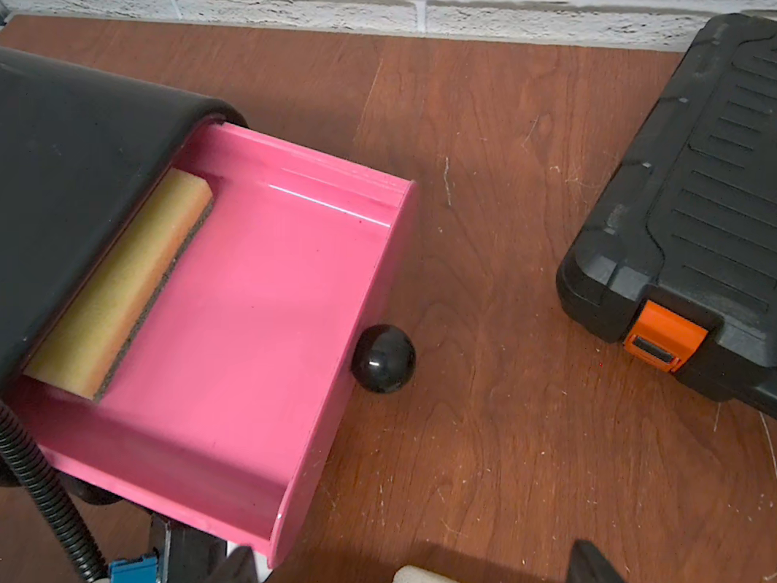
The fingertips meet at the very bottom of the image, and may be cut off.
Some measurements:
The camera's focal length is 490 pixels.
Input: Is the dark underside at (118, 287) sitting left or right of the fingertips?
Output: left
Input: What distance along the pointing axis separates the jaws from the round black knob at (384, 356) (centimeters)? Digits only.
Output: 13.7
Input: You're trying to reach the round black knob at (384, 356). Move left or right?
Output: left
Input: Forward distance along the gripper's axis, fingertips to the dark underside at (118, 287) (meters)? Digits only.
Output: 0.142
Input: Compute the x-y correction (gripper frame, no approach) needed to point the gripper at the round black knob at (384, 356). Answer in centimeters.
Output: 1.6 left, then 4.3 down
